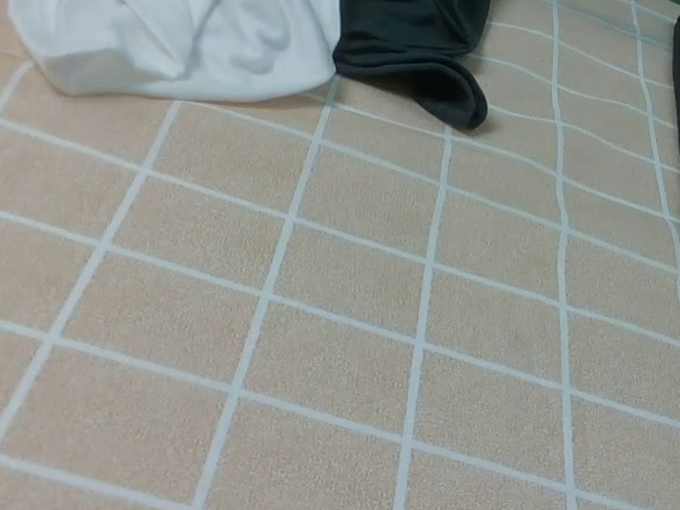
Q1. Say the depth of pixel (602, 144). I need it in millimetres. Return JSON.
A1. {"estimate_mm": 456}

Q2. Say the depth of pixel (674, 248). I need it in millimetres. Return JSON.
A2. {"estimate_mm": 408}

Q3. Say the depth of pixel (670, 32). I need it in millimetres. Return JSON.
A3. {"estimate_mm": 573}

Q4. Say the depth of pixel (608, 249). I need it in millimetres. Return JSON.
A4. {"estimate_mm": 395}

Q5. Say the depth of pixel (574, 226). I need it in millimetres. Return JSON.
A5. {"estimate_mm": 402}

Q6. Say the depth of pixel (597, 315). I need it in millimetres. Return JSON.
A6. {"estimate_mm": 363}

